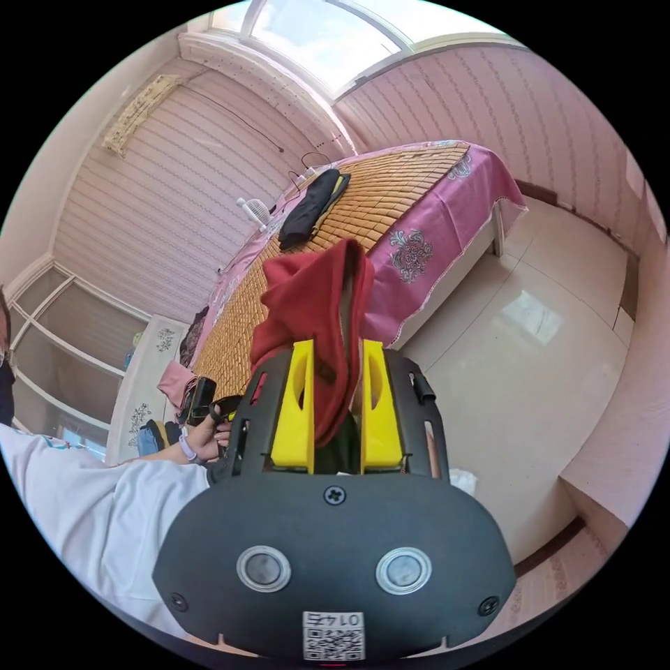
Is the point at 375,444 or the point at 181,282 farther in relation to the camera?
the point at 181,282

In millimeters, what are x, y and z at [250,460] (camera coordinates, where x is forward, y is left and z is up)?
(57, 30, -41)

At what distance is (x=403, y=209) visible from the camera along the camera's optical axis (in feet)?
1.171

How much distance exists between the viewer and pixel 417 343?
758mm

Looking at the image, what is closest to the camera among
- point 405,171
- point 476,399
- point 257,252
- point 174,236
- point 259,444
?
point 259,444

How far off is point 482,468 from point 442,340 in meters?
0.482

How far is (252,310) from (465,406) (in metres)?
0.831

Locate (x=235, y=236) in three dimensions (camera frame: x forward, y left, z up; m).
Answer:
(1.634, 1.004, 1.033)

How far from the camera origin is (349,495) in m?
0.044

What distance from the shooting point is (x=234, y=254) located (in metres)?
1.717

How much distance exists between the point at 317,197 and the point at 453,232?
471mm

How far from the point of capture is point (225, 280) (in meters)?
1.486

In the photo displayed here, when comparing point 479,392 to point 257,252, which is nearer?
point 479,392

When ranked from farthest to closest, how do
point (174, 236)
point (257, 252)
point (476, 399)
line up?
1. point (174, 236)
2. point (257, 252)
3. point (476, 399)

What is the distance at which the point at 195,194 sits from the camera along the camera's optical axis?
3.889 ft

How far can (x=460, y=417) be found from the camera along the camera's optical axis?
555 mm

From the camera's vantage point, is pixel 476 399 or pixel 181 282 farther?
pixel 181 282

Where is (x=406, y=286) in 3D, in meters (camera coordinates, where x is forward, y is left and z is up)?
(0.455, -0.172, 0.133)

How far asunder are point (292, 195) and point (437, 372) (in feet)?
4.751

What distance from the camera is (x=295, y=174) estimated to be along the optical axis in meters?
1.425

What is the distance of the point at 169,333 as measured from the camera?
1.694 m

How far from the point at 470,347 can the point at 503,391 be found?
0.656 ft

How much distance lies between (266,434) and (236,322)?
2.766 feet
